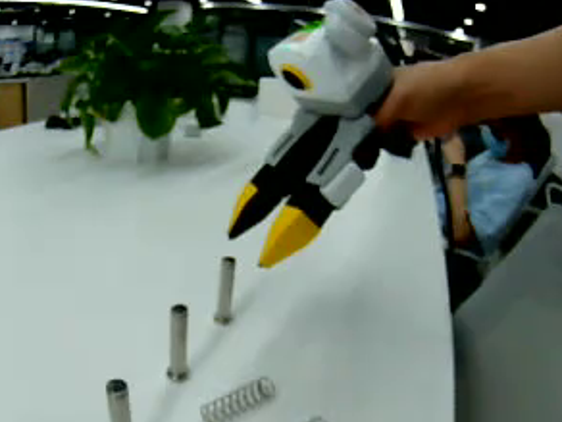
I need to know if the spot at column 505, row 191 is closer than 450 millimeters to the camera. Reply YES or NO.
NO.

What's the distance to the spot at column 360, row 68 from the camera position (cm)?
28.4

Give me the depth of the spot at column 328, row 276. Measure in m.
0.448

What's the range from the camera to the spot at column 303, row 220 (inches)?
11.7

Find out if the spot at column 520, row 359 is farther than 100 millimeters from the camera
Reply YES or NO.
YES.

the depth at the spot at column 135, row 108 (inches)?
26.8

